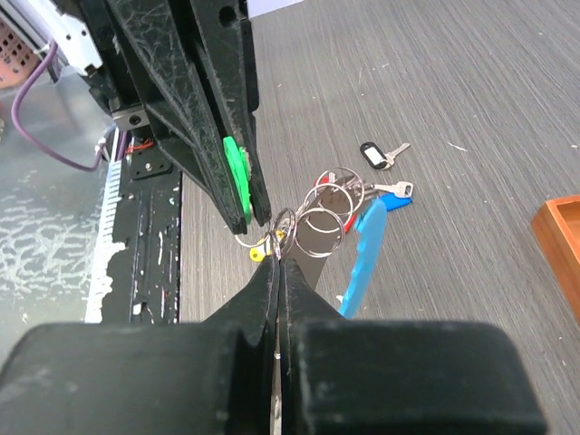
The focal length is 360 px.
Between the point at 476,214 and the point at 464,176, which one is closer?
the point at 476,214

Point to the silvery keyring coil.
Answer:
(313, 213)

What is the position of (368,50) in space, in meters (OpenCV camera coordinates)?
(0.134, -0.275, 0.568)

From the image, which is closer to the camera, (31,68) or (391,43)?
(391,43)

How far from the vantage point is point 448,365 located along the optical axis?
0.032m

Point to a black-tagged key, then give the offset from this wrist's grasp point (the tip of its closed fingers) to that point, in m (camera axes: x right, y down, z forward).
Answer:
[372,154], offset (0.115, -0.105, 0.314)

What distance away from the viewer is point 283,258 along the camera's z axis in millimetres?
143

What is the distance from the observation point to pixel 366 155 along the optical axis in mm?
465

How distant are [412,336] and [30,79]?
57.7cm

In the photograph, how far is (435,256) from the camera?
0.384 meters

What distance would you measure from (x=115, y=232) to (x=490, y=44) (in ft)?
1.983

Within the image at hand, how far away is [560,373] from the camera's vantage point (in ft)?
1.010

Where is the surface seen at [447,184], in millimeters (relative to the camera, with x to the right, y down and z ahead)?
(192, -44, 421)

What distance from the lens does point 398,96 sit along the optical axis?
50.6 cm

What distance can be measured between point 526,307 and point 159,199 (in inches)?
18.34

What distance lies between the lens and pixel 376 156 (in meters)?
0.459

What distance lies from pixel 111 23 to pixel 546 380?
1.333ft

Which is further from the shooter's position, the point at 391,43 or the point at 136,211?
the point at 391,43

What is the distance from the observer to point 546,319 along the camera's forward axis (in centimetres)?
33.0
